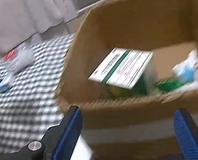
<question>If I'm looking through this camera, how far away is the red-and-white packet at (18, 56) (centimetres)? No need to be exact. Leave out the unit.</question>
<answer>48</answer>
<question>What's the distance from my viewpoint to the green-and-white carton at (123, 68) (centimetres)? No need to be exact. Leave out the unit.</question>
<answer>28</answer>
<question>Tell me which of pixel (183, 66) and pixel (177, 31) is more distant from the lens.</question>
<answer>pixel (177, 31)</answer>
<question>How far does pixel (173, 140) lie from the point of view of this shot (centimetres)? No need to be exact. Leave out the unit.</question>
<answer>19</answer>
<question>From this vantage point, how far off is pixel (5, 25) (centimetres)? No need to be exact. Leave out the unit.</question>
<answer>118</answer>
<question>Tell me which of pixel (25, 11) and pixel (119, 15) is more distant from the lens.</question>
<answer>pixel (25, 11)</answer>
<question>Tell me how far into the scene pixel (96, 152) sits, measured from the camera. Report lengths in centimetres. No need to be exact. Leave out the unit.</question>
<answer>24</answer>
